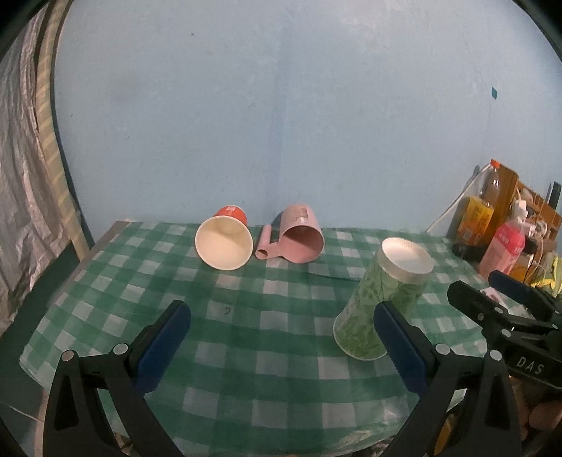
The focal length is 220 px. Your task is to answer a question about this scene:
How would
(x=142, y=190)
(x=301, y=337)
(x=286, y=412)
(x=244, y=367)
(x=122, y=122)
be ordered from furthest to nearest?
(x=142, y=190) > (x=122, y=122) > (x=301, y=337) > (x=244, y=367) > (x=286, y=412)

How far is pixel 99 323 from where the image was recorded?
0.660 feet

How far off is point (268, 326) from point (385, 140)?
1.320 feet

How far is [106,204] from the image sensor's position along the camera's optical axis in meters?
0.410

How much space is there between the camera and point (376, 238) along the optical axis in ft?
1.556

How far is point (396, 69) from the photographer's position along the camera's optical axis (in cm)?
31.0

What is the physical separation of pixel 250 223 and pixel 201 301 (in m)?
0.225

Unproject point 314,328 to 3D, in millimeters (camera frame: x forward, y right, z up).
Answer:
(261, 42, -127)

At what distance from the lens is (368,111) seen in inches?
14.21

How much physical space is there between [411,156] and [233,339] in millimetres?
482

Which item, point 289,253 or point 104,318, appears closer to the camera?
point 104,318

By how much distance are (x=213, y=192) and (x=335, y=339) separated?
34.3cm

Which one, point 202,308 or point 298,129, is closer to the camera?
point 202,308

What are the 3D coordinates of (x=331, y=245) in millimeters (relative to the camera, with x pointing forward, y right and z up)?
(433, 100, -34)

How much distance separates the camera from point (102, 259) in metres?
0.307

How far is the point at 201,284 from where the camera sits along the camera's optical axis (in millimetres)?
303

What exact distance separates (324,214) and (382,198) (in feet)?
0.462

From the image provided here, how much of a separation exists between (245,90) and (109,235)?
39.5 cm

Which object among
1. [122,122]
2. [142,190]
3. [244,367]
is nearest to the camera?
[244,367]

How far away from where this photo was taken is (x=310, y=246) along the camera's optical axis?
38.4 cm

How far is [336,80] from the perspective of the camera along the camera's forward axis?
0.330m

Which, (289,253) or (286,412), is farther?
(289,253)

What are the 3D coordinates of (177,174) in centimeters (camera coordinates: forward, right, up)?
(39.9, -20.5, 10.9)
